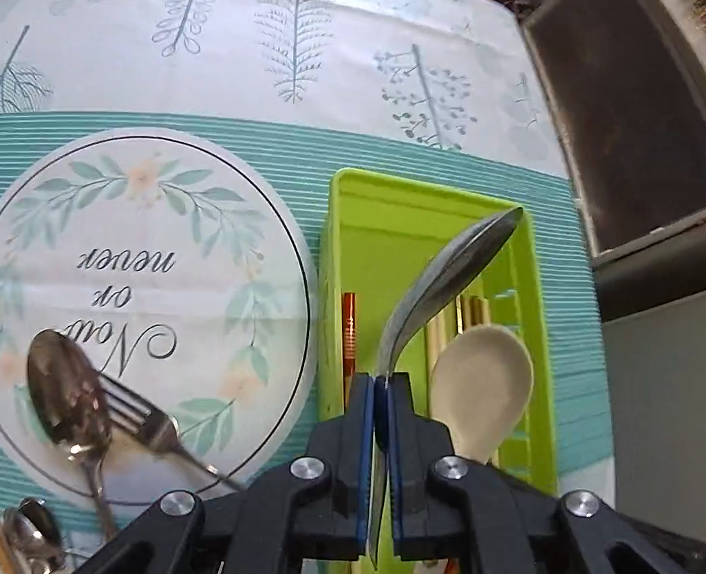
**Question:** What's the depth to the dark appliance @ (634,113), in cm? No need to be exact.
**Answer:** 52 centimetres, roughly.

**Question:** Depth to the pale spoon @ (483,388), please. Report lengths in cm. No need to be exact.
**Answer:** Around 15 centimetres.

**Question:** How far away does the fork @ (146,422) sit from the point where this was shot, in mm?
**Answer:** That's 175 millimetres.

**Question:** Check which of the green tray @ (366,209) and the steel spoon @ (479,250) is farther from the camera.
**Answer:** The farther one is the green tray.

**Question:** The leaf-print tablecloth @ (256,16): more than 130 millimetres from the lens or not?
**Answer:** Yes.

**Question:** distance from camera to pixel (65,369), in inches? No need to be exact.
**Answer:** Maybe 6 inches.

